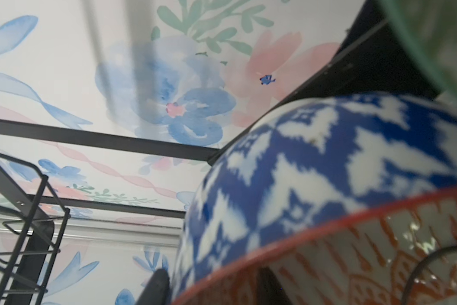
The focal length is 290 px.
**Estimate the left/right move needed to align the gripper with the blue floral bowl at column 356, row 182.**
right 28 mm

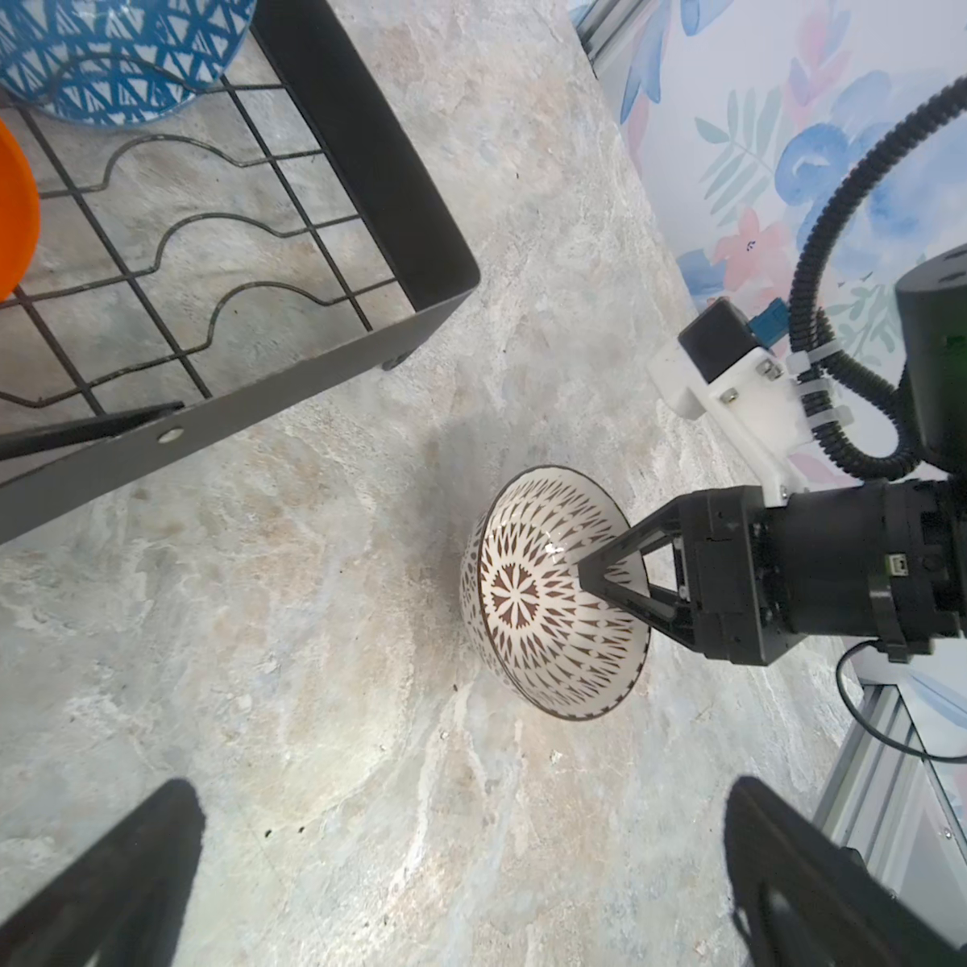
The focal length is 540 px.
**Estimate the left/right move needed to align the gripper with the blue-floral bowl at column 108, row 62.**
left 152 mm

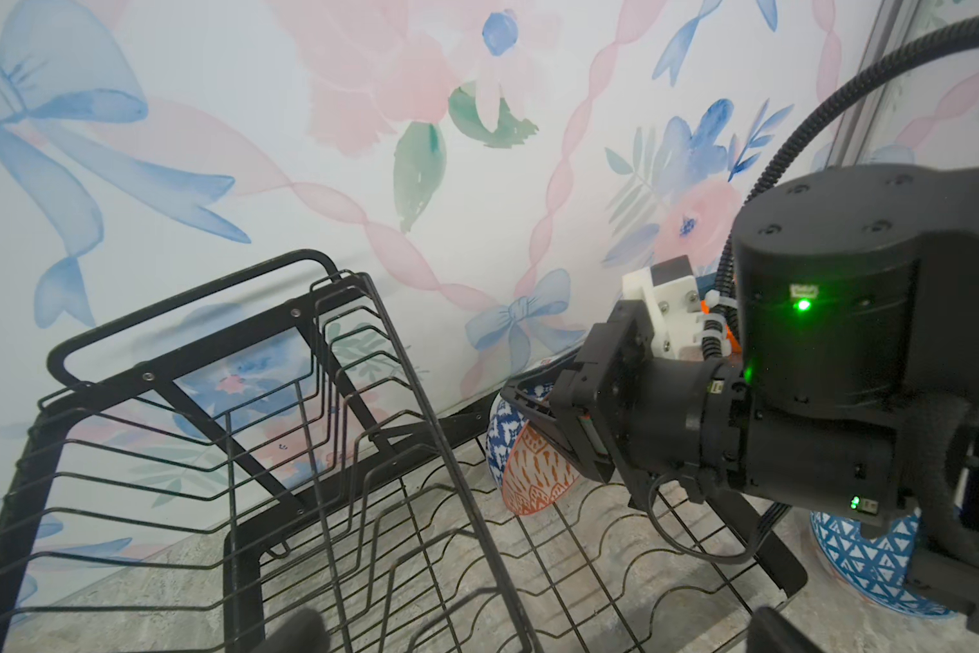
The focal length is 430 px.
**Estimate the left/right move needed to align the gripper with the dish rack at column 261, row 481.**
left 235 mm

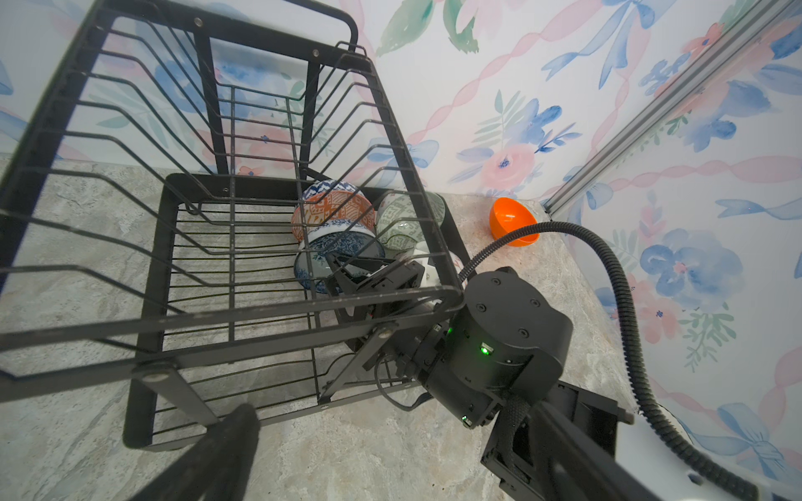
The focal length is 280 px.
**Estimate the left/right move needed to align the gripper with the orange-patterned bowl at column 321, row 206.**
left 96 mm

